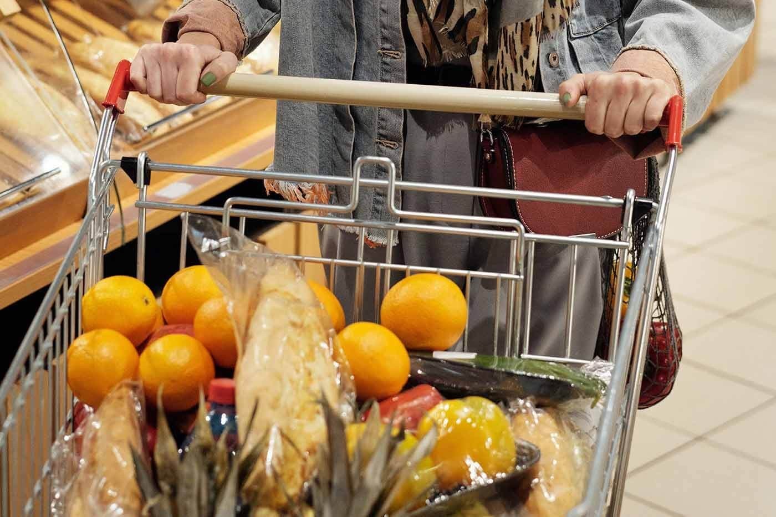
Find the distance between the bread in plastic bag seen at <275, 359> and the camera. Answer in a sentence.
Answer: Relative to the camera, the bread in plastic bag seen at <275, 359> sits at a depth of 1.31 m.
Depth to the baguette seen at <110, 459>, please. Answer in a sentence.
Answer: The baguette seen at <110, 459> has a depth from the camera of 1.28 m.
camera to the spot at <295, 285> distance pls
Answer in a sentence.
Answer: The image puts the spot at <295, 285> at a depth of 1.41 m.
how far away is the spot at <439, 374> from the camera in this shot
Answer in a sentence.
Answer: Along the camera's viewing axis, the spot at <439, 374> is 1.44 m out.
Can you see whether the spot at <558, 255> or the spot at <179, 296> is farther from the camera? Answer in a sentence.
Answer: Of the spot at <558, 255> and the spot at <179, 296>, the one sitting further away is the spot at <558, 255>.
